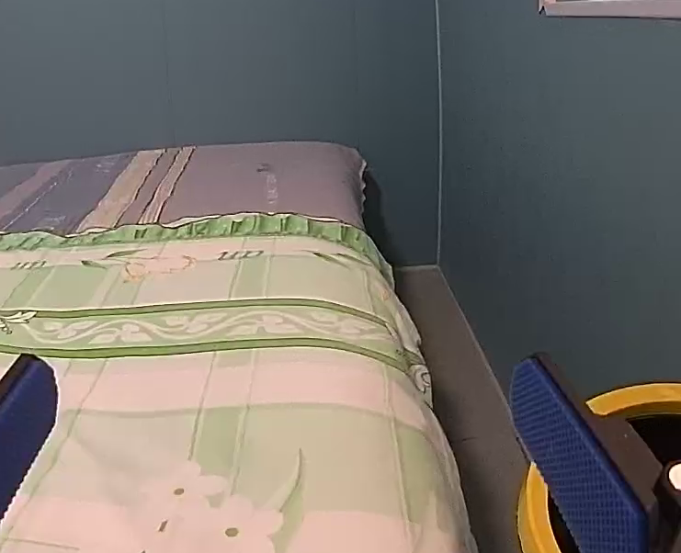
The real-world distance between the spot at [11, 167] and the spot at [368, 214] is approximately 122.5 centimetres.
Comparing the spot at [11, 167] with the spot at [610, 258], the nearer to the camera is the spot at [610, 258].
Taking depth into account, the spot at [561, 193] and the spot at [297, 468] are 71.1 centimetres apart.
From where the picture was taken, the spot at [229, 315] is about 63.3 centimetres away.
